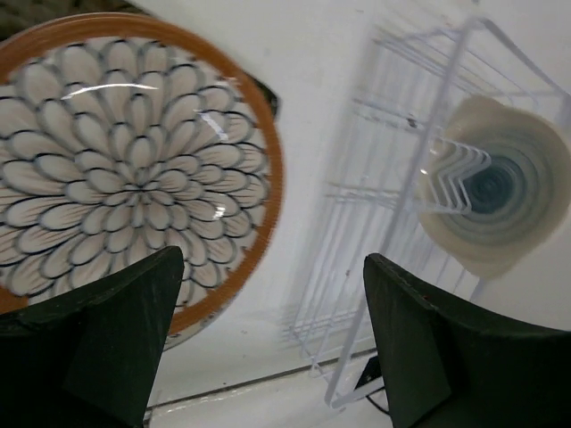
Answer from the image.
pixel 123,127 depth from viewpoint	22.1 centimeters
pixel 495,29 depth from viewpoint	47.0 centimeters
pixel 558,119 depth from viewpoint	76.5 centimeters
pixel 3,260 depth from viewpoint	18.9 centimeters
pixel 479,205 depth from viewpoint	43.2 centimeters
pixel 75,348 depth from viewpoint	7.4 centimeters
